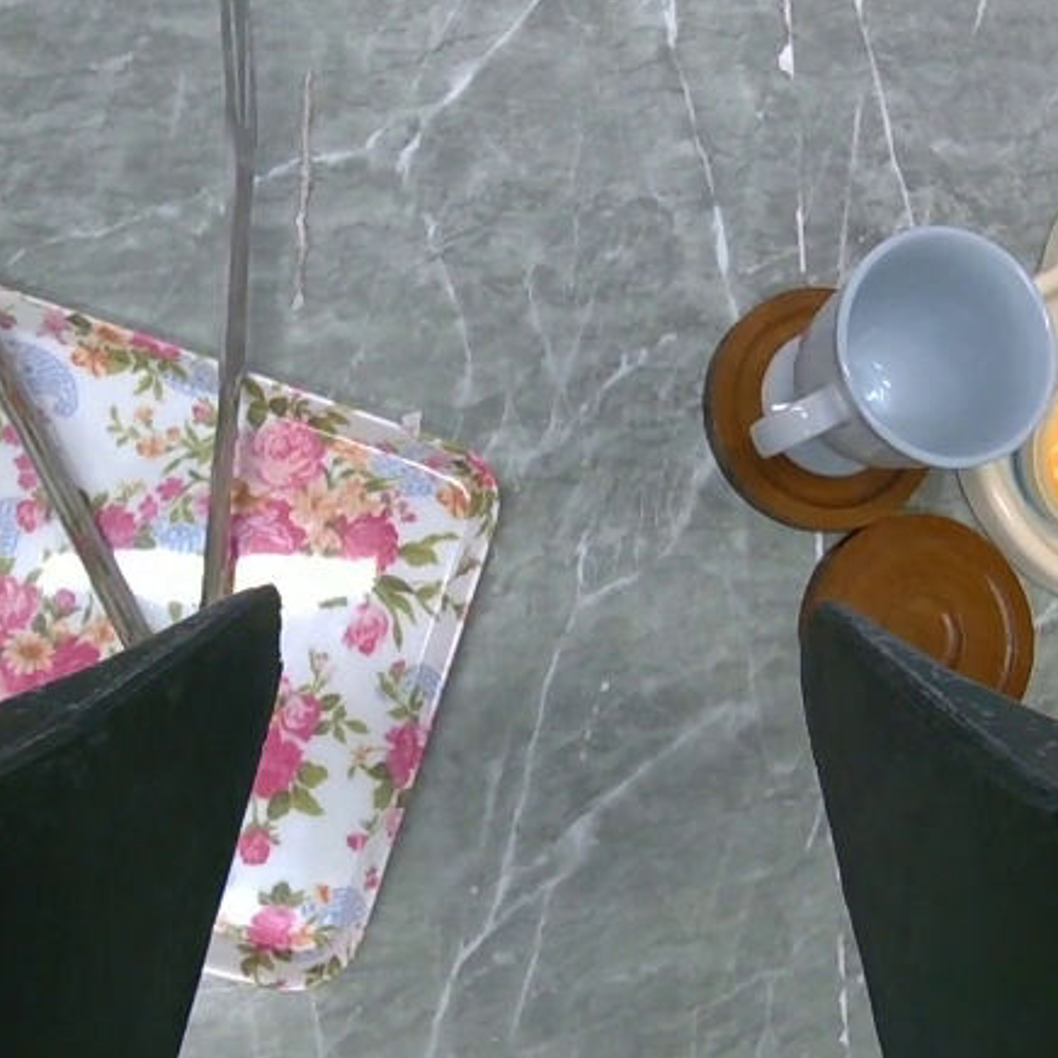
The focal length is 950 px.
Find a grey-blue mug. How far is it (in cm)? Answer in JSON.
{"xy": [930, 350], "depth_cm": 37.5}
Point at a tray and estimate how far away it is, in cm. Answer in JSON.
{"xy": [328, 644], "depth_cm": 37.2}
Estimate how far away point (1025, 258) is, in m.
0.464
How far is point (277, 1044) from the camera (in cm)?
35.4
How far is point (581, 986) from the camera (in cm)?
37.9
